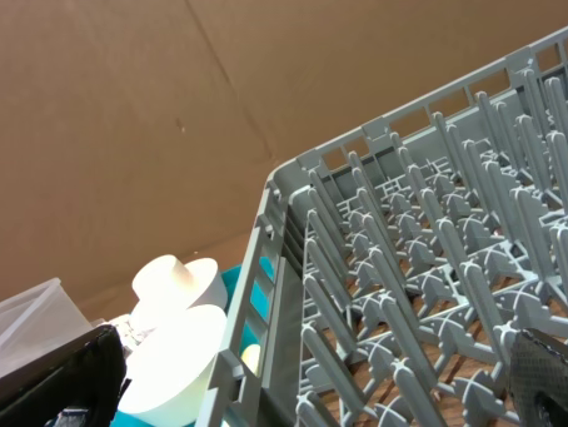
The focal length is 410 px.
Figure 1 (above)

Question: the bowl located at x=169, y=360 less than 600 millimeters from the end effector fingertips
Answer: yes

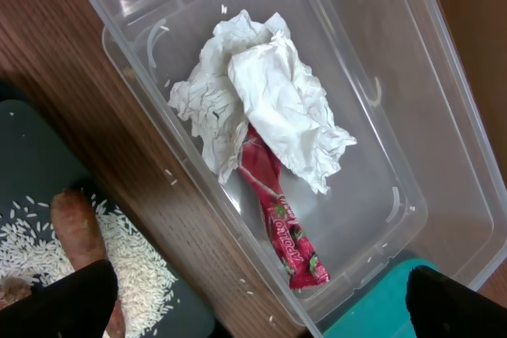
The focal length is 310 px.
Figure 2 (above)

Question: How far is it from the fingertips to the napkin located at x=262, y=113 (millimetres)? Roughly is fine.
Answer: 153 millimeters

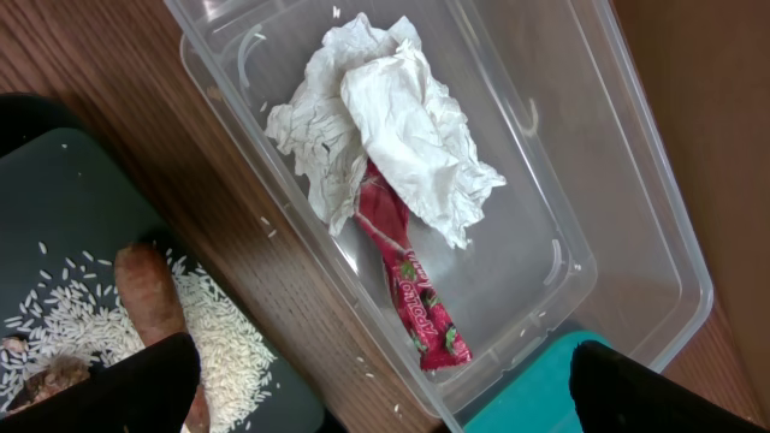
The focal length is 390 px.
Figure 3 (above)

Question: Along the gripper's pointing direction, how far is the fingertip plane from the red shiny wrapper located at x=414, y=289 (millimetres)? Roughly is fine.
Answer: 109 millimeters

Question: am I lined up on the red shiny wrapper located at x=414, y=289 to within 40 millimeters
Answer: no

